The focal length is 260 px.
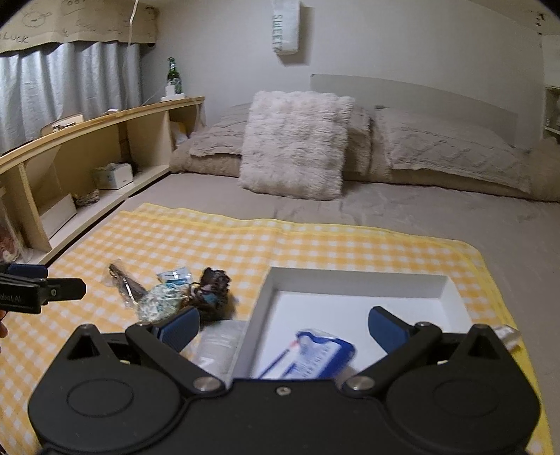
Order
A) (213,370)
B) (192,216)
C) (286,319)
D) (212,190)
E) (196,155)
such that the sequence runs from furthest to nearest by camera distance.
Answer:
(196,155), (212,190), (192,216), (286,319), (213,370)

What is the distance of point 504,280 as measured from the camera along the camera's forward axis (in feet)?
1.347

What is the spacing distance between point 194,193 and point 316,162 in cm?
42.0

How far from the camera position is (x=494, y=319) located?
33.0 centimetres

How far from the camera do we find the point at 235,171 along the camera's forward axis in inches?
38.82

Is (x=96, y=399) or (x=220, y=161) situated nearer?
(x=96, y=399)

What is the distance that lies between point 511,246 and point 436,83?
2.918 ft

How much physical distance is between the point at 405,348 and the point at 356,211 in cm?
67.5

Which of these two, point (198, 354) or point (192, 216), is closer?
point (198, 354)

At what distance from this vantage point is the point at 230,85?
1.189 meters

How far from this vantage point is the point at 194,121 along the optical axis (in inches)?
49.79

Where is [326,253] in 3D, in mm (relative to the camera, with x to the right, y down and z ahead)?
(98, 55, 544)

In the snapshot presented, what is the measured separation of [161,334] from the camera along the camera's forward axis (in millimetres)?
90

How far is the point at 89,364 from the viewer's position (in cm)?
5.0

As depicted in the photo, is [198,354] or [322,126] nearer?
[198,354]

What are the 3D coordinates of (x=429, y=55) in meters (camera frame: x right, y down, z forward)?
(0.705, -0.845, 0.903)

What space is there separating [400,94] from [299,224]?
2.993 ft

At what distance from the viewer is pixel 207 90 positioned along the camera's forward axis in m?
1.219

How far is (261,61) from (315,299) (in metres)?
1.167

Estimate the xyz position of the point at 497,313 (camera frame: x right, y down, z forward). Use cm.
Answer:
(40.2, 15.2, 33.9)

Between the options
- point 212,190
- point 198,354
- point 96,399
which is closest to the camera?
point 96,399

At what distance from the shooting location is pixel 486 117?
3.145 feet

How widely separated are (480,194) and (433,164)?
24.7cm
